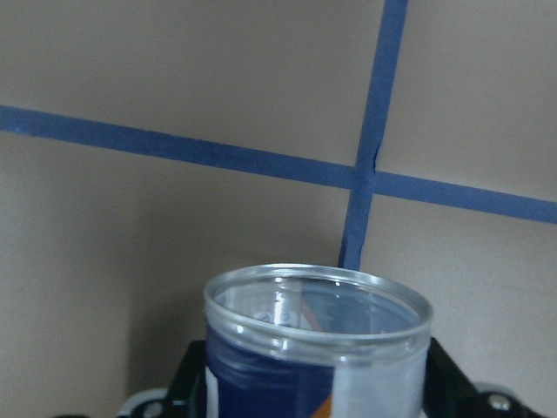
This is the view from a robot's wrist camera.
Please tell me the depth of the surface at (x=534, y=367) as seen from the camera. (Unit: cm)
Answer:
Approx. 18.9 centimetres.
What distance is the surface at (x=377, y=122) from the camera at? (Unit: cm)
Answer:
Approx. 17.1 centimetres.
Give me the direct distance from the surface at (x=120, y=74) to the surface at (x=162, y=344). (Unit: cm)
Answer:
Approx. 11.2 centimetres.
